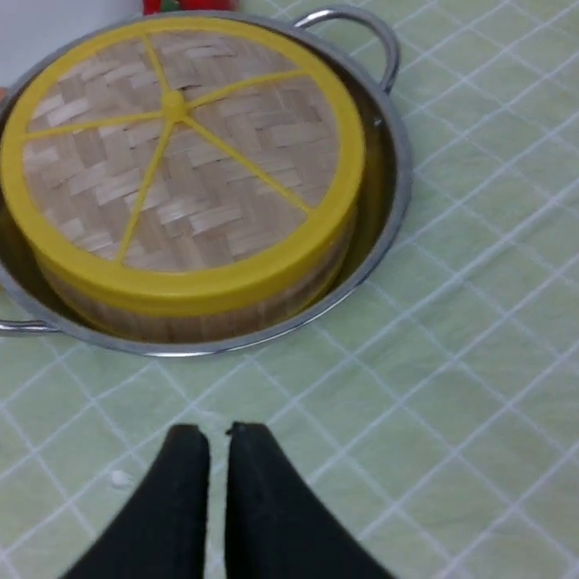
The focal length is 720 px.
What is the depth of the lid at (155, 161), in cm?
42.2
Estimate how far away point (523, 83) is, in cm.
52.8
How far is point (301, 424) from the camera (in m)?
0.424
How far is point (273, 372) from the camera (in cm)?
44.1
